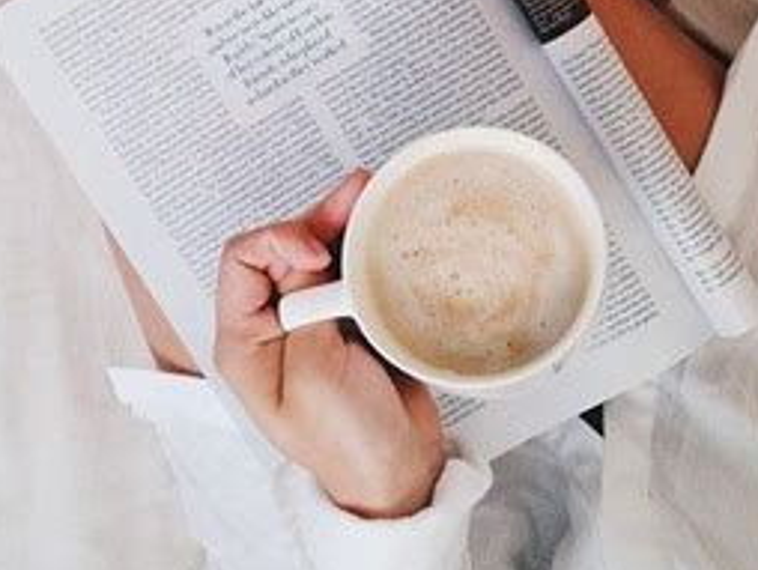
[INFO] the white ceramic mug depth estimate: 82.3 centimeters
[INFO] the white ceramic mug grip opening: 8.9 centimeters
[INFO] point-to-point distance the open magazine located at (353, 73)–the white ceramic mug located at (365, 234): 12.5 centimeters
